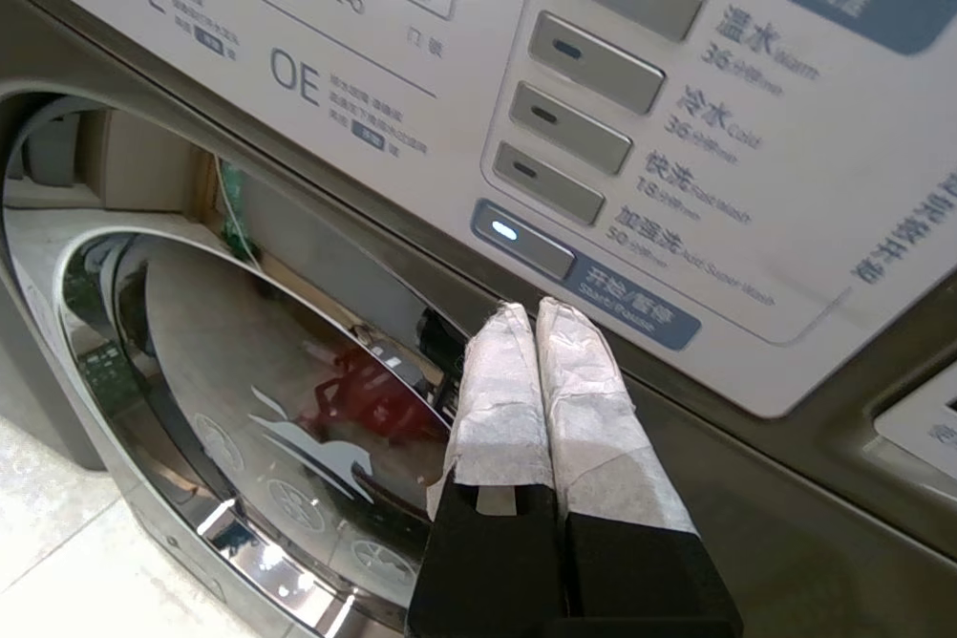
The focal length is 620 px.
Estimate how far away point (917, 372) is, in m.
0.14
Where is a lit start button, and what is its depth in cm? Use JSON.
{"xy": [529, 238], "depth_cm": 17.2}
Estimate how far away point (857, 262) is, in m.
0.13
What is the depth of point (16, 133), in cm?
32.5
